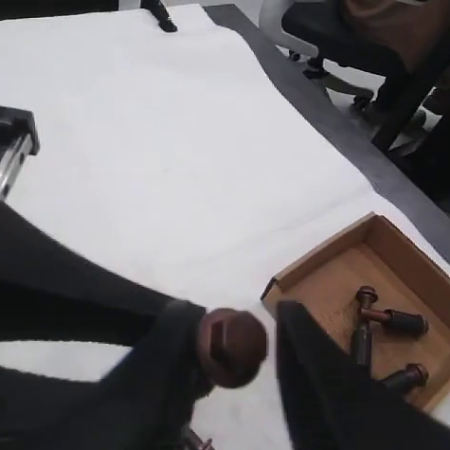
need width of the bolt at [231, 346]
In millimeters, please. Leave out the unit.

18

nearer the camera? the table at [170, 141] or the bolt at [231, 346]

bolt

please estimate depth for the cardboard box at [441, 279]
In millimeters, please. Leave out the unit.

454

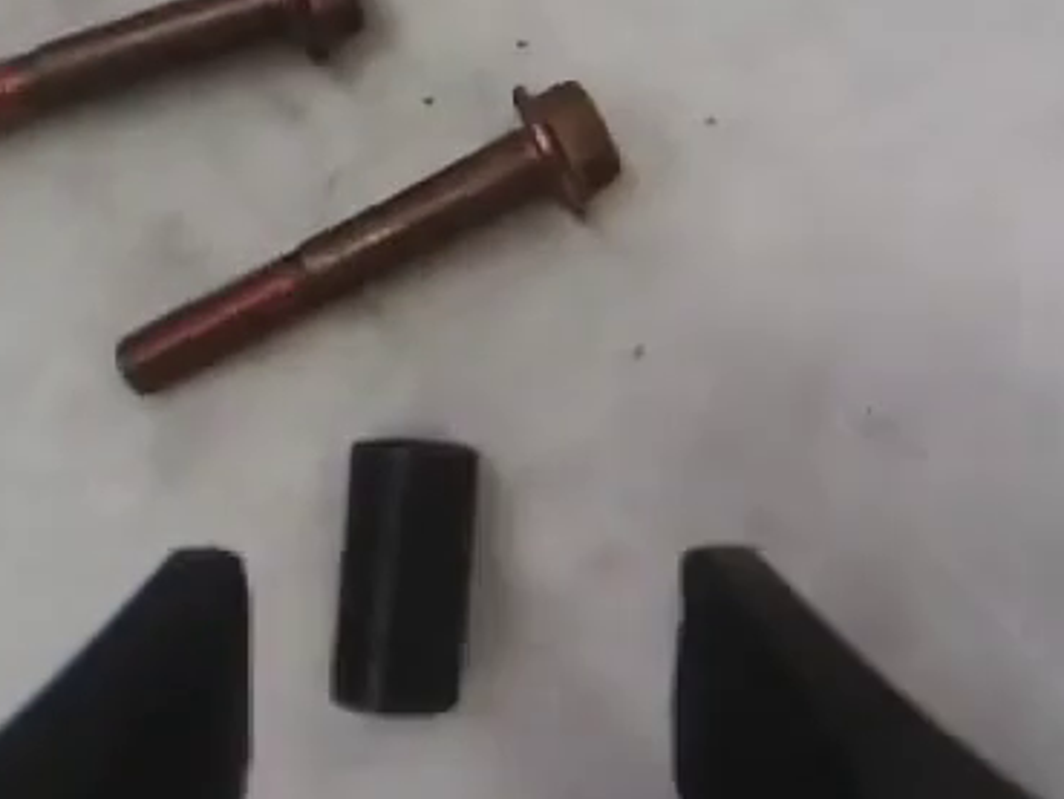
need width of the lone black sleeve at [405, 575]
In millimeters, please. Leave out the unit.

18

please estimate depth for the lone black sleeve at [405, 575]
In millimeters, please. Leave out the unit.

189

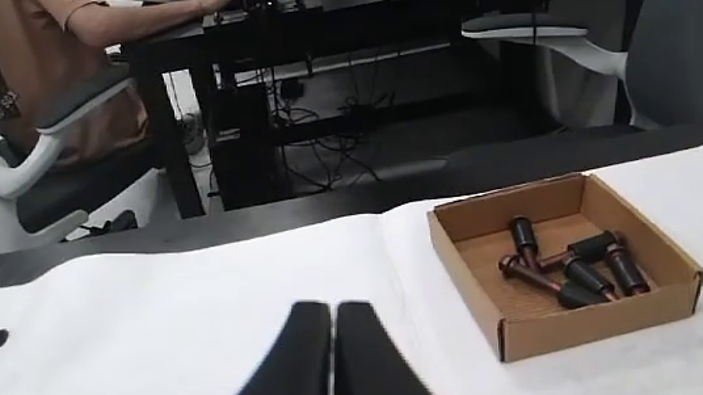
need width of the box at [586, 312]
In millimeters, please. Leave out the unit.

161

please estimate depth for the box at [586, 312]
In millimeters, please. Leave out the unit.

453

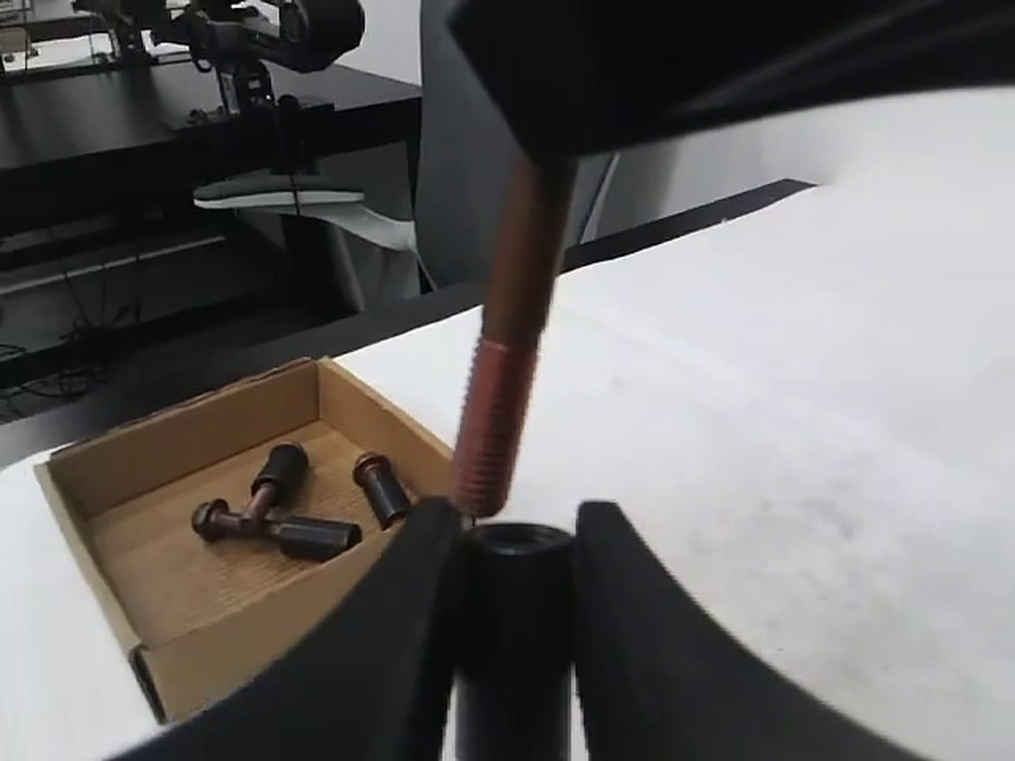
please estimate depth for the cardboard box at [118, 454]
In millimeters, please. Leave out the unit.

408

